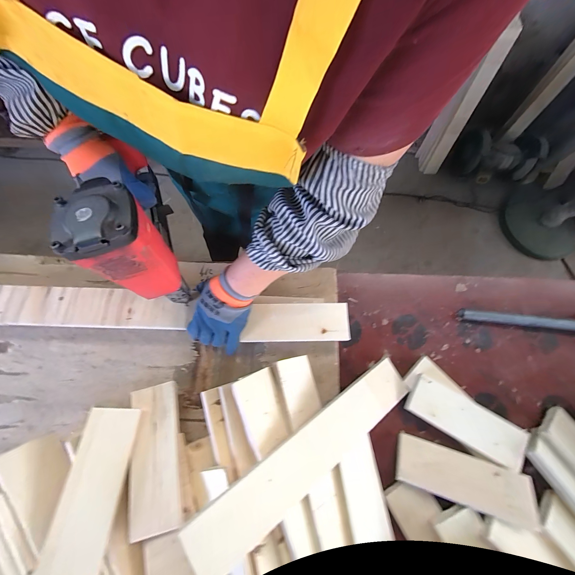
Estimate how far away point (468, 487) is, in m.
0.410
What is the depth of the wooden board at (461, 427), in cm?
44.0
